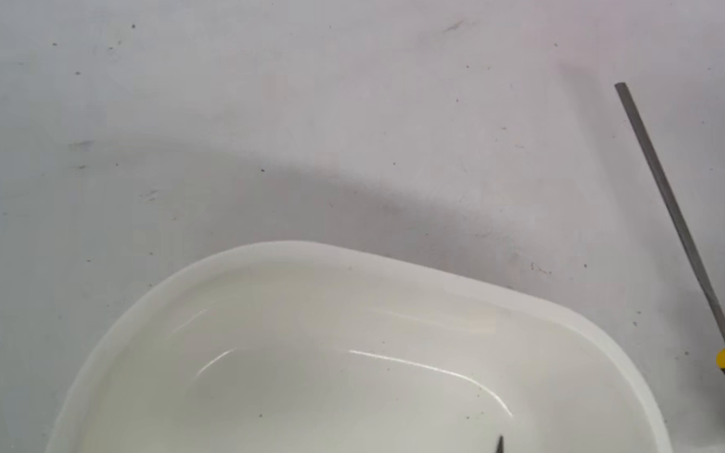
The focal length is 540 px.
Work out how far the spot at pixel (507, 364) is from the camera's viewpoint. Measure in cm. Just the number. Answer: 21.1
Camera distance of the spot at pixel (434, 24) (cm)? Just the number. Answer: 25.3
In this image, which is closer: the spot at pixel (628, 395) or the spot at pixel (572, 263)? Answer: spot at pixel (628, 395)
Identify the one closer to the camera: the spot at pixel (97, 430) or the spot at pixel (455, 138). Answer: spot at pixel (97, 430)
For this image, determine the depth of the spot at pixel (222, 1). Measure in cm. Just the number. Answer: 22.6
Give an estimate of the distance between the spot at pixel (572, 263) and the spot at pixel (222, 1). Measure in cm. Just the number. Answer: 18.4
